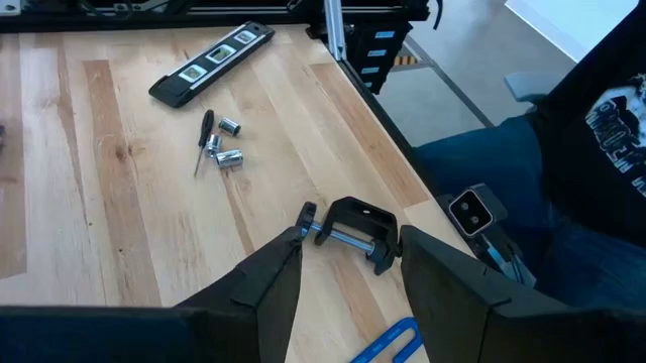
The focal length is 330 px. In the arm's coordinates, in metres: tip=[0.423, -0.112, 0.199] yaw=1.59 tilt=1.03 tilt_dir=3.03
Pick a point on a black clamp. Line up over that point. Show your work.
Black clamp: pixel (348, 230)
Spot straight below the gripper: (288, 358)
Offset right in the image ≈ 0.055 m
Offset up in the image ≈ 0.124 m
Image right, in the arm's axes = (cos(yaw), sin(yaw)) = (cos(1.59), sin(1.59)) = (-0.019, 1.000)
Image up, in the arm's axes = (-sin(yaw), cos(yaw)) = (-1.000, -0.019)
Move = offset right × image right + offset up × image up = 0.055 × (-0.019, 1.000) + 0.124 × (-1.000, -0.019) = (-0.125, 0.053) m
New position = tip + move = (0.423, -0.112) + (-0.125, 0.053) = (0.298, -0.059) m
Distance to move = √((-0.125)² + 0.053²) = 0.136 m
Lined up to begin with (within 0.02 m)? 0.136 ≥ 0.02, so no
